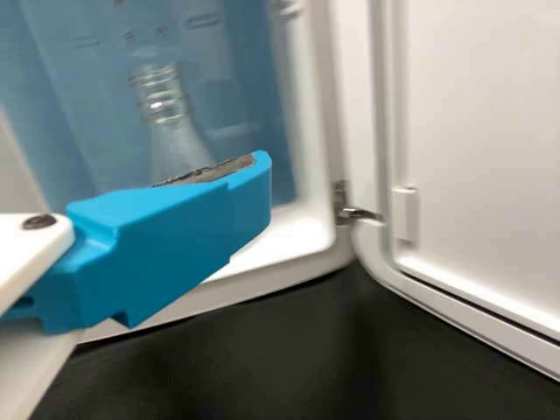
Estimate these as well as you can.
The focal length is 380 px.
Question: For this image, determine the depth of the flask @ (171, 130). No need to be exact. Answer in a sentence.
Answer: From where the picture was taken, the flask @ (171, 130) is about 42 centimetres away.

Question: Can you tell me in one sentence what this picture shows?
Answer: A blue gripper finger is in front of an open white cabinet with a blue interior and a clear, narrow-necked vessel inside.

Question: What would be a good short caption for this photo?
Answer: Blue gripper by an open white cabinet

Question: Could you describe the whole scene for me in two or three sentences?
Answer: A white cabinet with a blue interior stands on a black surface, with its white door swung open to the right. A clear vessel with a narrow neck is inside, looking a little blurry. In the foreground on the left, a bright blue gripper finger with a dark, worn-looking pad at its tip is attached to a white part.

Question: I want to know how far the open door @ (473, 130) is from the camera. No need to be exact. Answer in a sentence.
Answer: The depth of the open door @ (473, 130) is 18 centimetres.

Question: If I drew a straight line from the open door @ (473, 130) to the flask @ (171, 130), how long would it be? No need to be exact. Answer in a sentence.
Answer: The open door @ (473, 130) and the flask @ (171, 130) are 32 centimetres apart.

